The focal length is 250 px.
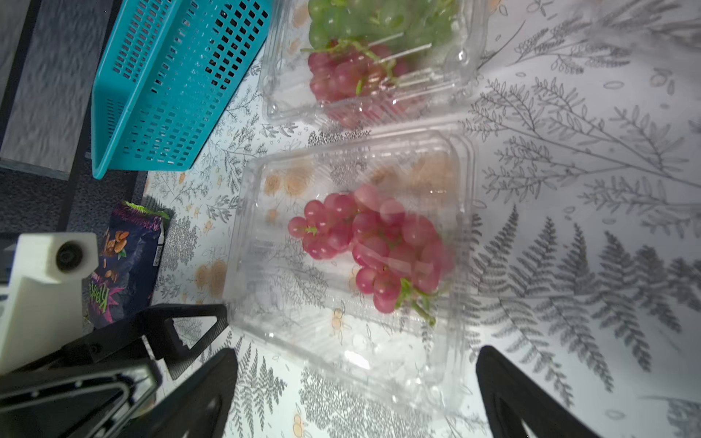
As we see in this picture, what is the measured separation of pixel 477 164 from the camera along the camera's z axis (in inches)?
6.66

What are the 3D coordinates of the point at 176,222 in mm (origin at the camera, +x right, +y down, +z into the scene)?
(-299, 3, 415)

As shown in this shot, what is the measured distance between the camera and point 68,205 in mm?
478

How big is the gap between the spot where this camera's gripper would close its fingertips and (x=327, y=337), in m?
0.129

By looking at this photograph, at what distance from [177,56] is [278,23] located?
0.437 ft

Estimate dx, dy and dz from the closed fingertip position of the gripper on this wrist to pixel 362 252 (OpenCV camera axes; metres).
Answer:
(0.005, -0.031, 0.069)

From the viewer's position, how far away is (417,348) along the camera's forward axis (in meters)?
0.172

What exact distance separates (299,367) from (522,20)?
307 millimetres

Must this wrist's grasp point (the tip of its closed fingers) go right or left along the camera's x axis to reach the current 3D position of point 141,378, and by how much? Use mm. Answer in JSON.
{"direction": "left", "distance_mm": 114}

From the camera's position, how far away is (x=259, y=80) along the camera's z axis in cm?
33.6

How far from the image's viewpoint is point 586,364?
0.126 m

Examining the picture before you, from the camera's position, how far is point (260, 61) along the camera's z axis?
1.145 ft

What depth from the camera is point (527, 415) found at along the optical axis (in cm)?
7.1

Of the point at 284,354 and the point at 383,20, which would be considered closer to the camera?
the point at 383,20

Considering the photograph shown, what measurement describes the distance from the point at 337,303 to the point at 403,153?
0.131 metres

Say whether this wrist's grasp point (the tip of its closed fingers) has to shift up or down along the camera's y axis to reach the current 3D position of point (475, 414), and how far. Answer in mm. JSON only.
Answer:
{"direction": "down", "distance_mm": 59}

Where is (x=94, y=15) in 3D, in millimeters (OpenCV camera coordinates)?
(-516, -380, 488)

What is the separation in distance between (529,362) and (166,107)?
1.462 ft

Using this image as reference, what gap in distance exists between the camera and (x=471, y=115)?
176mm

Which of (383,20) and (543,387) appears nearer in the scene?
(543,387)

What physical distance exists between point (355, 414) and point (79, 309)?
0.214 m

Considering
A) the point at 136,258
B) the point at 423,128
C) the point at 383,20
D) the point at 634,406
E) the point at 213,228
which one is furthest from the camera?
the point at 136,258

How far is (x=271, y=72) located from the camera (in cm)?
32.4

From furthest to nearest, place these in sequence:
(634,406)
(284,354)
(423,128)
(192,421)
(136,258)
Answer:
(136,258), (284,354), (423,128), (634,406), (192,421)

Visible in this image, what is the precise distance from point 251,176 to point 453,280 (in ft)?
0.862

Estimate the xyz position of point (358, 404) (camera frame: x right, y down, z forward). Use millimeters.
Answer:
(4, 132, 190)
